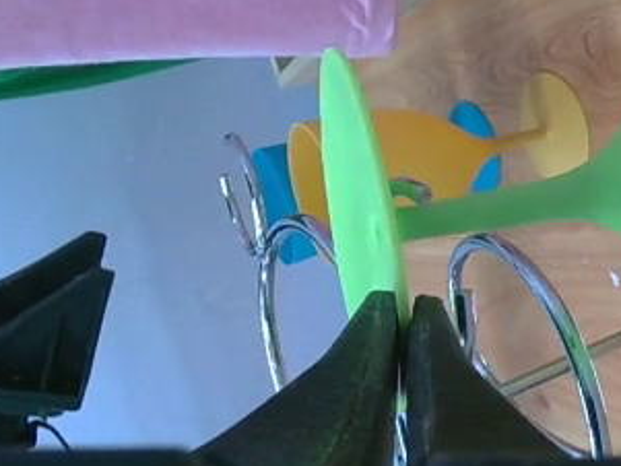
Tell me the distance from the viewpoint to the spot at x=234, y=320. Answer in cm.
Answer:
Around 98.4 centimetres
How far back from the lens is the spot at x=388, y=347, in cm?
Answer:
Around 11.6 centimetres
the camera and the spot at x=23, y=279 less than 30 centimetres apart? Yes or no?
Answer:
No
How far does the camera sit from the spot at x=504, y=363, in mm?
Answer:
Around 672 millimetres
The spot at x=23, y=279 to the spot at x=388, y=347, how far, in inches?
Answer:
Around 19.3 inches
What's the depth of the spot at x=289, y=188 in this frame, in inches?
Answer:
Around 21.9 inches
